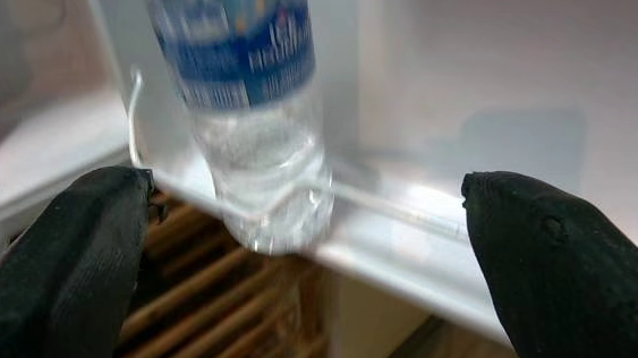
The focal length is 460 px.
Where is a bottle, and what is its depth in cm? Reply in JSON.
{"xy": [205, 5], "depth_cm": 16.0}
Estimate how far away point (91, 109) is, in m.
0.464
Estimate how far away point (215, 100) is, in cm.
18.3
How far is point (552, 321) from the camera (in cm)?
7.2
